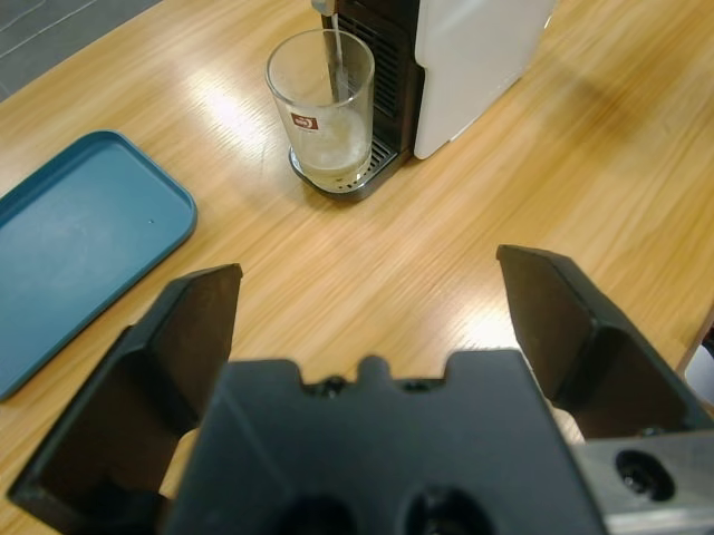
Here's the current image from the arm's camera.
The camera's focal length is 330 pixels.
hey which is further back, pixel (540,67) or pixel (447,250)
Pixel (540,67)
